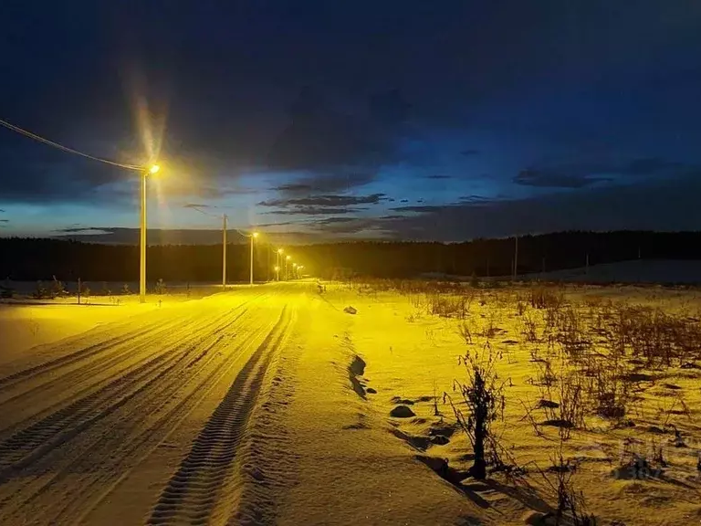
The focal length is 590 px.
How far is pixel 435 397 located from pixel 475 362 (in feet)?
11.3

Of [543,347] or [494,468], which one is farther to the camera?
[543,347]

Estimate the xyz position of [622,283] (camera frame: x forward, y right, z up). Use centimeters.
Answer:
(5286, 2455, -187)

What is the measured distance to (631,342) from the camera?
507 inches

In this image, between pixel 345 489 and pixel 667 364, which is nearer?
pixel 345 489

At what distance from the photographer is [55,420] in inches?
263

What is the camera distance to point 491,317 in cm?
2059

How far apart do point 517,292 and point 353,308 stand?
1194 centimetres

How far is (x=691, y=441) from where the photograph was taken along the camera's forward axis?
19.2ft

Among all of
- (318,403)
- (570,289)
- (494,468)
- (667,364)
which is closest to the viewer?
(494,468)

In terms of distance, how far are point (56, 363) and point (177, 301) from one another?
2085cm

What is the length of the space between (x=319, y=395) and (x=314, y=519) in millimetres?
4187

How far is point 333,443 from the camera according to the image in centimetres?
607

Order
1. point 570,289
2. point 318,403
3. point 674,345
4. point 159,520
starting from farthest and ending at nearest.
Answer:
point 570,289, point 674,345, point 318,403, point 159,520

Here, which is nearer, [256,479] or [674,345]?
[256,479]

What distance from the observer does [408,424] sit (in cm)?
717

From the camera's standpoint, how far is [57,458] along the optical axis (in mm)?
5386

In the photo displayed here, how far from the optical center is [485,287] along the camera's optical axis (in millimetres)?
45389

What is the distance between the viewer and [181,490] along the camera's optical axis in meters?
4.71

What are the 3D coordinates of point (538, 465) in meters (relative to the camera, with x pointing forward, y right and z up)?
(5.34, 1.70, -1.84)

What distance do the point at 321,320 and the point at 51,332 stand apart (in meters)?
8.84

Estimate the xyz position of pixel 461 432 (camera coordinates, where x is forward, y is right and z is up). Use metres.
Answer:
(6.57, 1.24, -1.89)

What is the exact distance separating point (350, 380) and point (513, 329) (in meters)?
8.43
